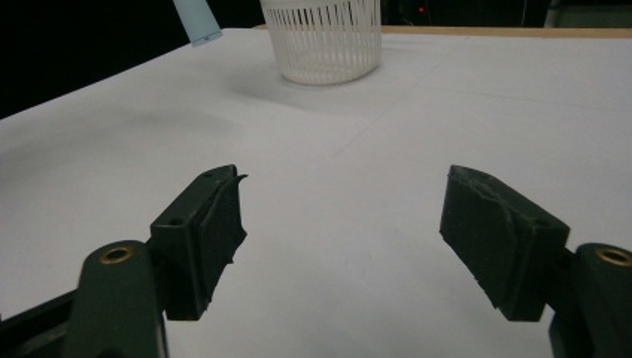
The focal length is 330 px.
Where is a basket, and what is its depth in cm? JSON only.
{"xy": [324, 38], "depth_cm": 31.6}
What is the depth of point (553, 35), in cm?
36.5
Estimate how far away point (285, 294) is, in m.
0.162
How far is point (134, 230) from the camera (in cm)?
22.2
